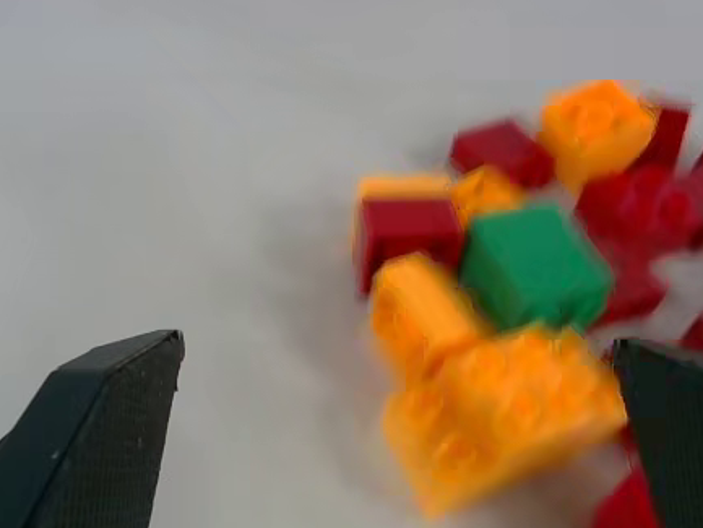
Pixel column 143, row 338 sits 9.4 cm from the camera.
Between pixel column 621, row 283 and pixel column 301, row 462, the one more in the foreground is pixel column 301, row 462.
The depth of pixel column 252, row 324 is 20.9 cm.
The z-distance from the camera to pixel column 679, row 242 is 23.8 cm.
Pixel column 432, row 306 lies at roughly 18.8 cm from the camera.
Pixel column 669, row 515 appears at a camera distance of 8.1 cm.
